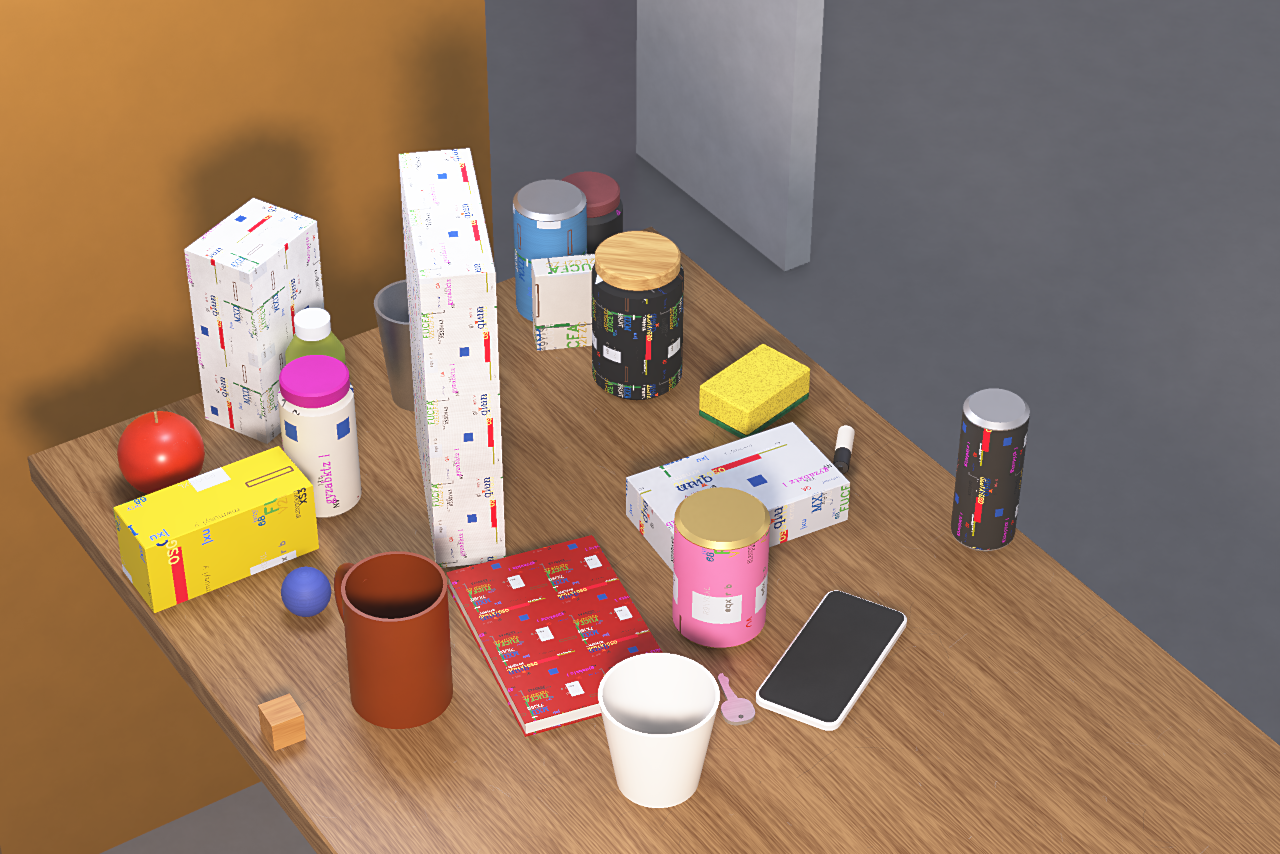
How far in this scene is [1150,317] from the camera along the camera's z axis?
12.617 ft

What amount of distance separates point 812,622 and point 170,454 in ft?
1.80

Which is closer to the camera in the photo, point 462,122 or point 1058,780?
point 1058,780

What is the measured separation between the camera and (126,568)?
2079 mm

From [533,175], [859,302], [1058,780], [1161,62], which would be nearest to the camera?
[1058,780]

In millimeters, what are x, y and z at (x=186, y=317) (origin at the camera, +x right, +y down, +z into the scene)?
(-467, -113, 2650)

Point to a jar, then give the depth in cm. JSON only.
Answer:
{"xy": [321, 430], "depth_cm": 208.3}

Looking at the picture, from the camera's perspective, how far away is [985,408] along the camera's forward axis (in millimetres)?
2049

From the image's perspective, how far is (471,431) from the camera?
2.02 metres

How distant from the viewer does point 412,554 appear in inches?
76.49

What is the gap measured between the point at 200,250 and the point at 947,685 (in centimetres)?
71.1

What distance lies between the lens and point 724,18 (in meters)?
3.82

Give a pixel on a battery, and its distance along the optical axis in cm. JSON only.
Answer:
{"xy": [843, 448], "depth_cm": 220.0}

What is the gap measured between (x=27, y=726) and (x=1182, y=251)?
6.556 feet

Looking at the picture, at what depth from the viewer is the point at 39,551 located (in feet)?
8.86

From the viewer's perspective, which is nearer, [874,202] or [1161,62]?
[874,202]

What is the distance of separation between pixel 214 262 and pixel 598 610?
17.13 inches

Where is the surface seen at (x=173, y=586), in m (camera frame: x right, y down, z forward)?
(-0.371, 0.127, 2.048)

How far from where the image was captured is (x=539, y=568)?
207.5 centimetres
